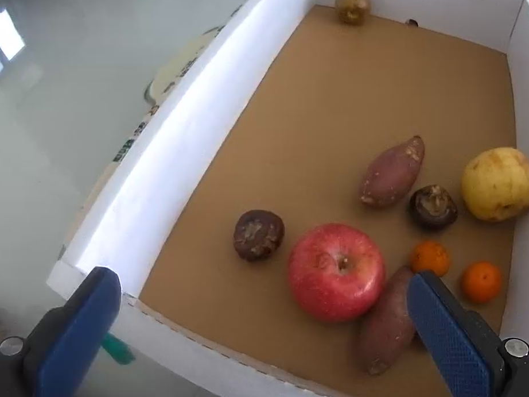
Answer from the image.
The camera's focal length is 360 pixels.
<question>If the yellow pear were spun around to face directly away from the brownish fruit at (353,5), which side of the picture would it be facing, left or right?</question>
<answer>Right.</answer>
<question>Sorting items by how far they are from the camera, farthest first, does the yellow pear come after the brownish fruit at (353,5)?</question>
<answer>Yes.</answer>
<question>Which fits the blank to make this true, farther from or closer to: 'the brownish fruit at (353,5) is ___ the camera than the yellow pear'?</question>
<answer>Farther from.</answer>
